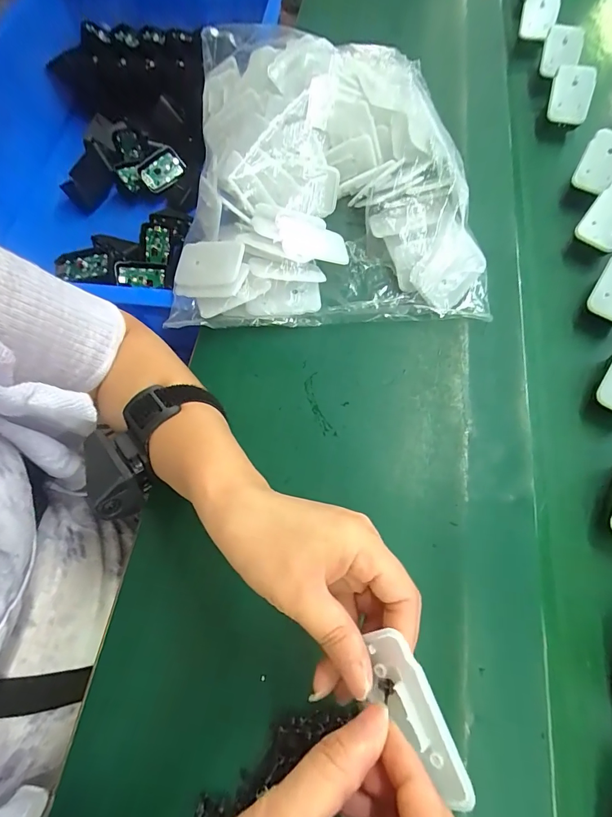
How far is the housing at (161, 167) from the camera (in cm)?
58.9
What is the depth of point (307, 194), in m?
0.35
